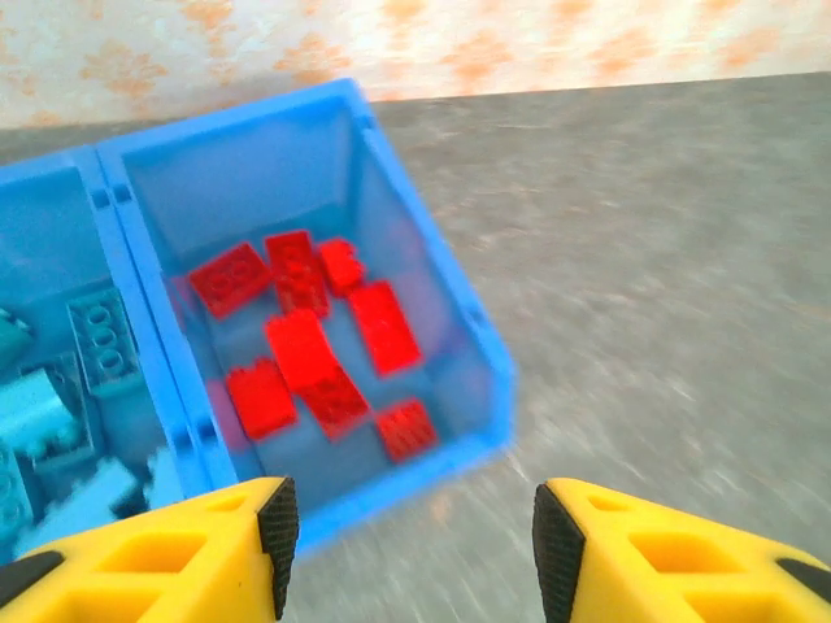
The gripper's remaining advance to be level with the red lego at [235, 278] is 25 cm.
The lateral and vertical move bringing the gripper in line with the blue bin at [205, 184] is 13 cm left and 0 cm up.
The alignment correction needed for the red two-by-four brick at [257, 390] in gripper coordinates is 10 cm left and 11 cm down.
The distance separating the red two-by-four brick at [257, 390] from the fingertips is 24 cm.
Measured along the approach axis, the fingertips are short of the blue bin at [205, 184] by 25 cm.
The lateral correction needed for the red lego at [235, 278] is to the left.
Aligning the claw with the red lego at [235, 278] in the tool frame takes 12 cm left and 6 cm down.
